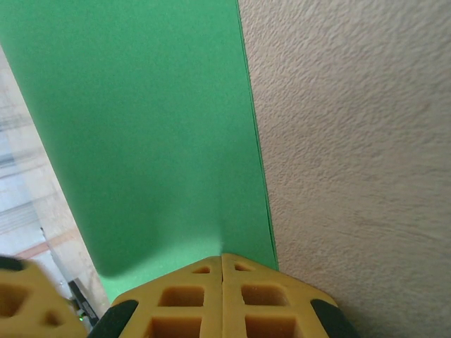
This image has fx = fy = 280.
Q1. Estimate the camera's range to the paper at column 155, row 127. [metres] Round it. Leave out the unit.
A1. 0.09

Q2. What is the up/down distance the TCP must travel in the tool frame to align with the paper at column 155, row 127 in metres? Round it.
A2. up by 0.04

Q3. The paper at column 155, row 127 is to the right of the end effector, true? Answer yes or no.
A3. No

